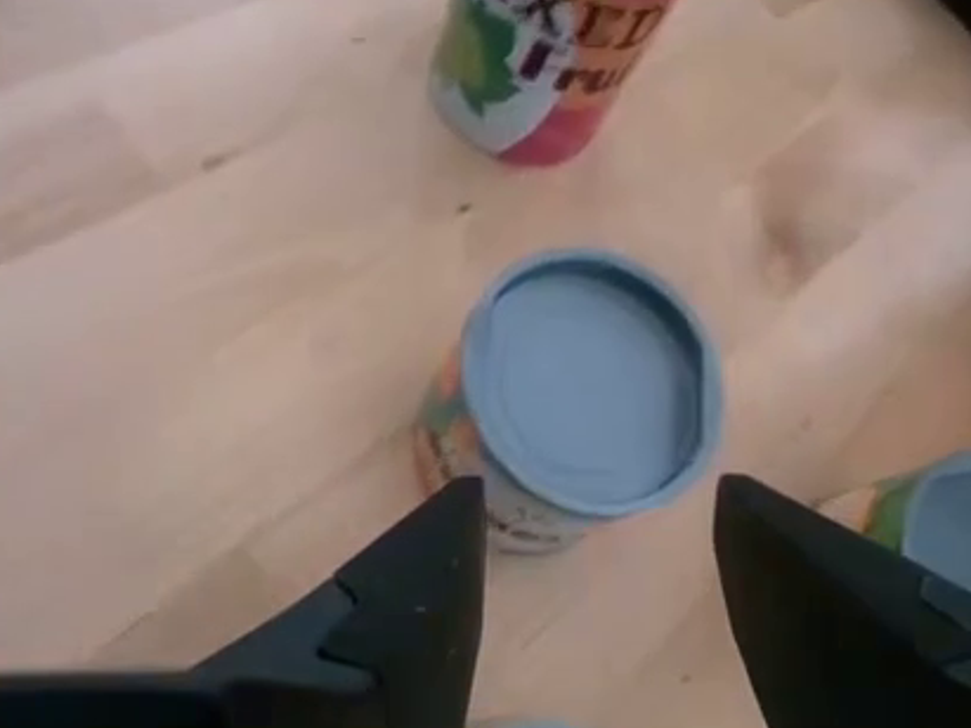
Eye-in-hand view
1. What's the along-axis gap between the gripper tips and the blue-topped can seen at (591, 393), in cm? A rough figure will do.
about 7 cm
